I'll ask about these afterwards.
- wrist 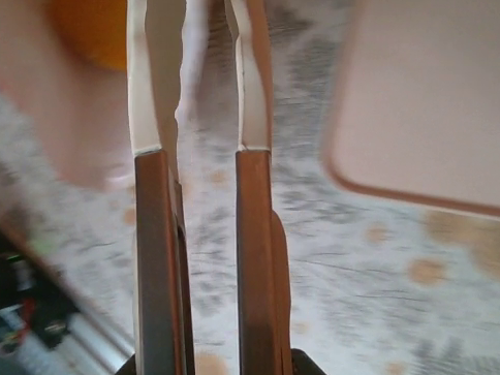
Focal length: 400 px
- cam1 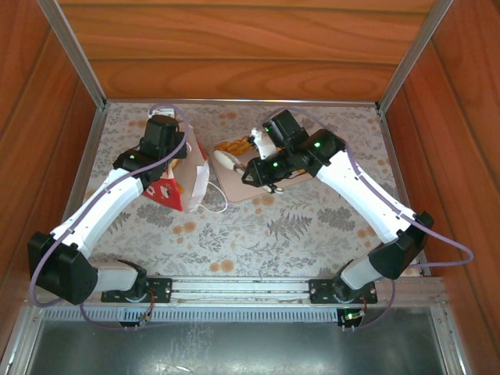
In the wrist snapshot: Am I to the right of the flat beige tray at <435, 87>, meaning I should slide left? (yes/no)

no

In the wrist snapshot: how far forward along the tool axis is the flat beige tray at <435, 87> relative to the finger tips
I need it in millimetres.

around 235 millimetres

